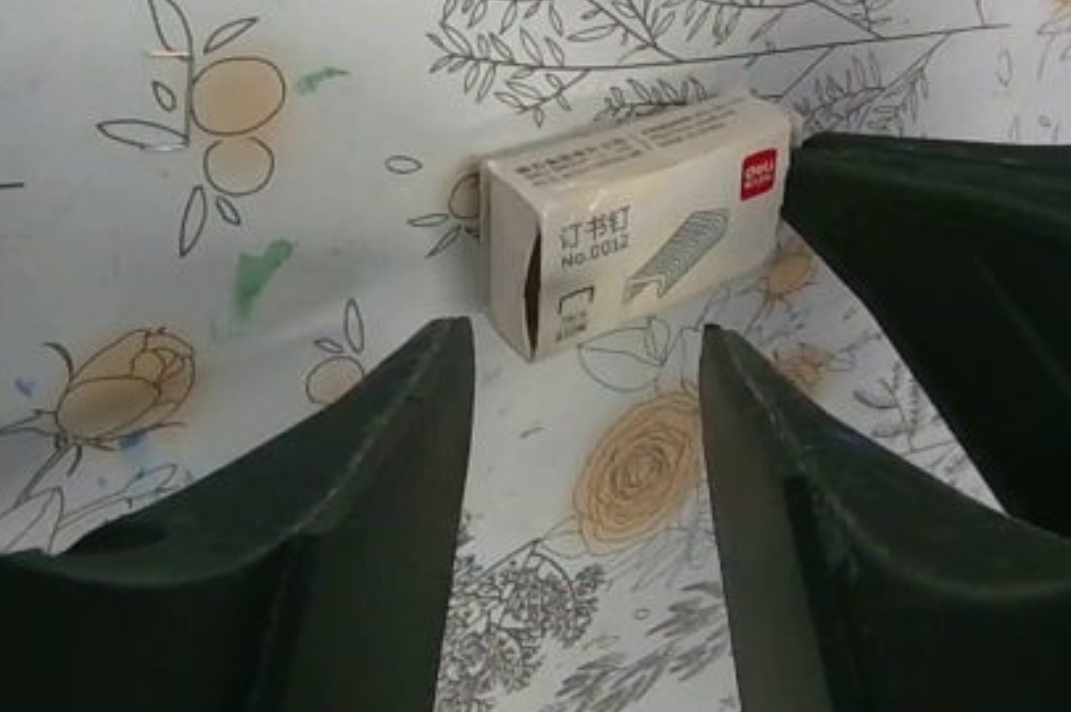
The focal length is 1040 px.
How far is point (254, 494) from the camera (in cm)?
8.3
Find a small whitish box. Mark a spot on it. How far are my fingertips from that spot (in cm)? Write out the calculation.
Where the fingertips would meet: at (584, 348), depth: about 14.9 cm
Small whitish box: at (610, 225), depth: about 16.1 cm
Forward = object depth - fingertip depth = 16.1 - 14.9 = 1.2 cm
Right of the fingertips: about 0.4 cm
Down from the fingertips: about -1.8 cm
Total distance = sqrt(forward^2 + right^2 + down^2) = sqrt(1.2^2 + 0.4^2 + (-1.8)^2) = 2.2 cm
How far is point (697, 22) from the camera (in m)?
0.18
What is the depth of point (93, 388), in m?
0.14
